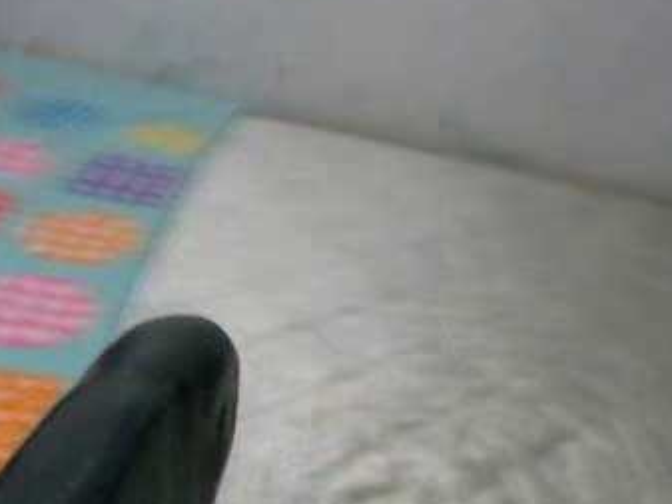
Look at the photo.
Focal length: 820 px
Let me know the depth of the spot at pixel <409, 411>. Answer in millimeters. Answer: 779 mm.
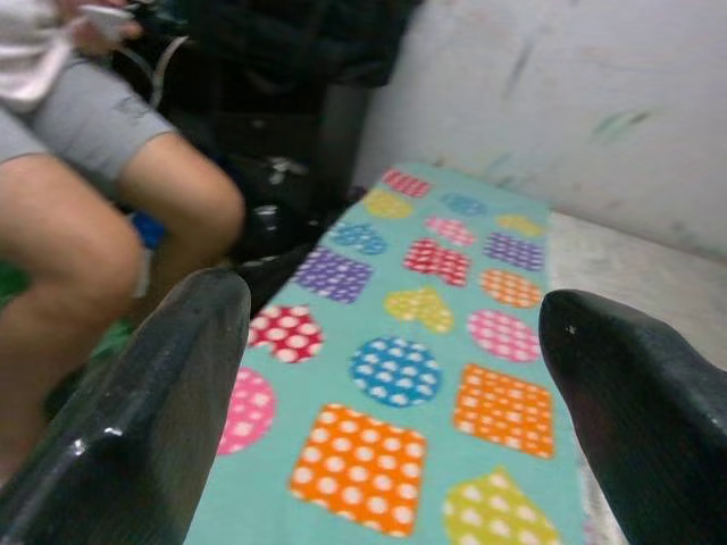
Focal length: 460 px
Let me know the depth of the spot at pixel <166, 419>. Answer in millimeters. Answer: 60 mm.
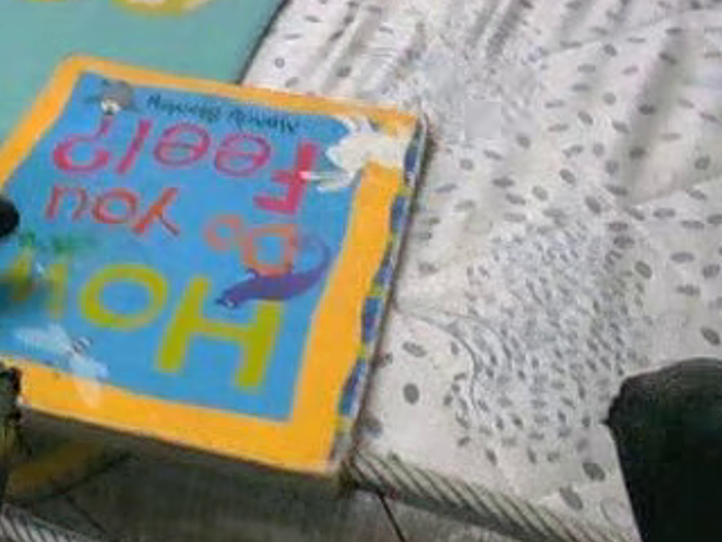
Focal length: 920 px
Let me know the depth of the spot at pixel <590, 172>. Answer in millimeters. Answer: 388 mm.
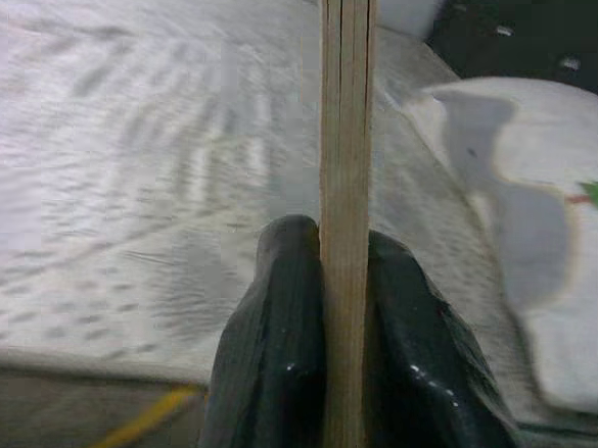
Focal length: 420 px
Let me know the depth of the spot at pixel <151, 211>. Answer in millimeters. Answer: 365 mm.
